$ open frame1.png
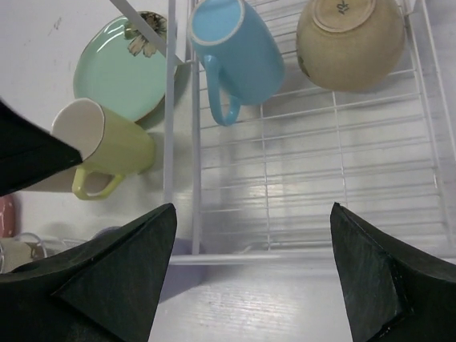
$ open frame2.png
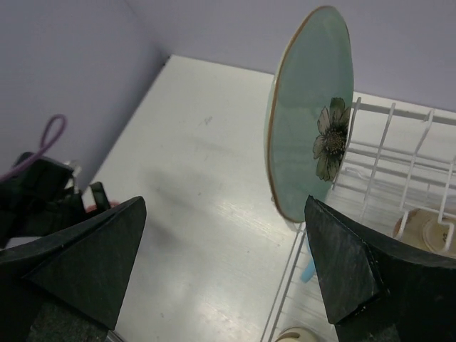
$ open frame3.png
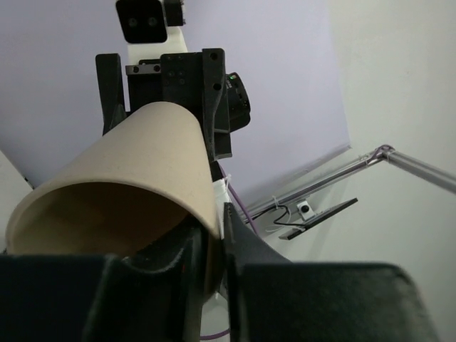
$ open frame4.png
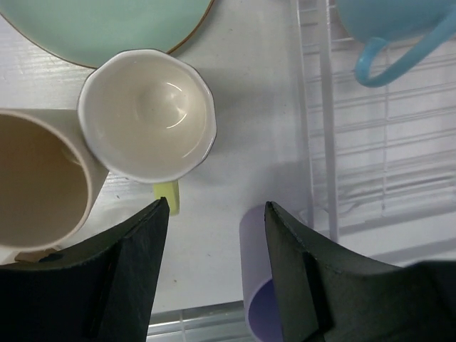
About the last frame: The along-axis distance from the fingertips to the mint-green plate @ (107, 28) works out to 17.2 cm.
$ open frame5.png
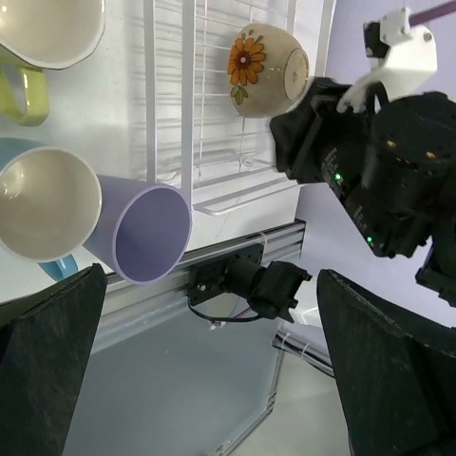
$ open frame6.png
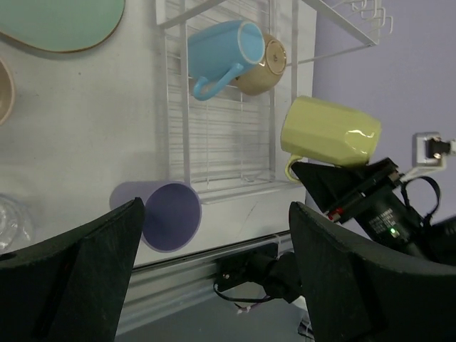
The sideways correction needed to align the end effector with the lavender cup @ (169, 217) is 7.6 cm to the left.
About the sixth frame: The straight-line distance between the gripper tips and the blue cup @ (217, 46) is 29.4 cm.
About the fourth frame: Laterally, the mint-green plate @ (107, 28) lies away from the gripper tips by 10.3 cm to the left.
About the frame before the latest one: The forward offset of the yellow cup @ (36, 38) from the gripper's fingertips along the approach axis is 19.0 cm.
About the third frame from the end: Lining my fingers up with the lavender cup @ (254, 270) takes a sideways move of 2.8 cm to the right.
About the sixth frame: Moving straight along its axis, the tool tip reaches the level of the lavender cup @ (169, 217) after 11.8 cm.
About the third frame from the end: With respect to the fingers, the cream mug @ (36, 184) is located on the left.
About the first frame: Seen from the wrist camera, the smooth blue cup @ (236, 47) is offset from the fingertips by 2.1 cm to the left.
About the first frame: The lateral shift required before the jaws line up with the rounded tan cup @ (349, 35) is 8.4 cm to the right.
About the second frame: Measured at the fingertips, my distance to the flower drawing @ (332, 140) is 23.3 cm.
